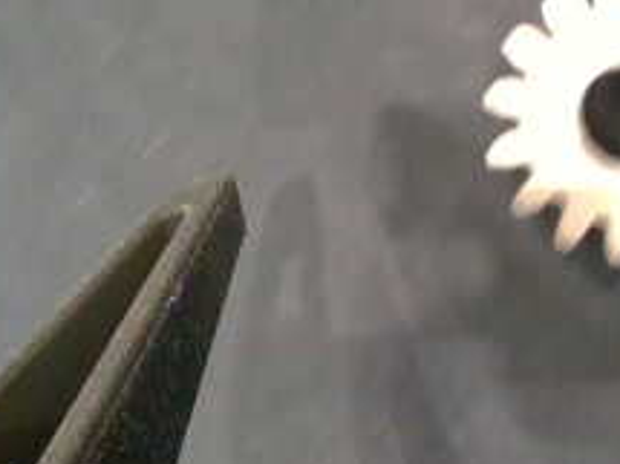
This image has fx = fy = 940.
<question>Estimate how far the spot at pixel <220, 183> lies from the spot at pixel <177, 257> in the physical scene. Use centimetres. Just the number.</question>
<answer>2.0</answer>
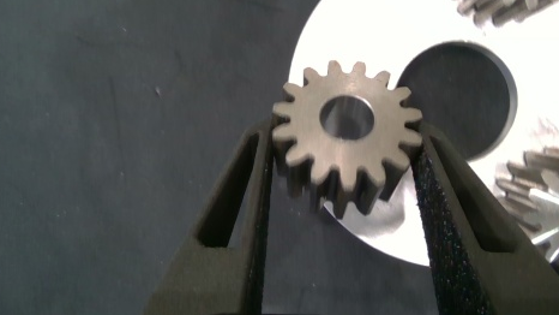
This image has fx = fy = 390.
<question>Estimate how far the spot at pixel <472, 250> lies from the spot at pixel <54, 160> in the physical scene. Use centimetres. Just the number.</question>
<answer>17.9</answer>
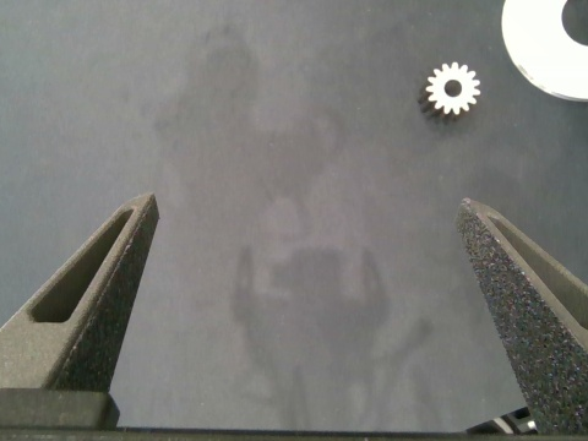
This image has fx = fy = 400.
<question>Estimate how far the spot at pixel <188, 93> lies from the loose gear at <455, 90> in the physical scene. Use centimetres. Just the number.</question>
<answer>23.1</answer>
